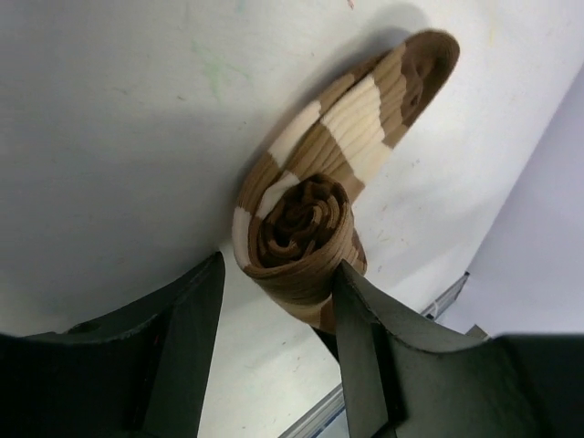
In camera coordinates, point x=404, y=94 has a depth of 15.9 centimetres.
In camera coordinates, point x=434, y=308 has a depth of 63.3 centimetres.
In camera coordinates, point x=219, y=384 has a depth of 20.8 centimetres.
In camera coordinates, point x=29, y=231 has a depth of 9.2 centimetres.
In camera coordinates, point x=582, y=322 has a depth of 63.3 centimetres.
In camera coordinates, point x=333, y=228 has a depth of 13.6 centimetres.
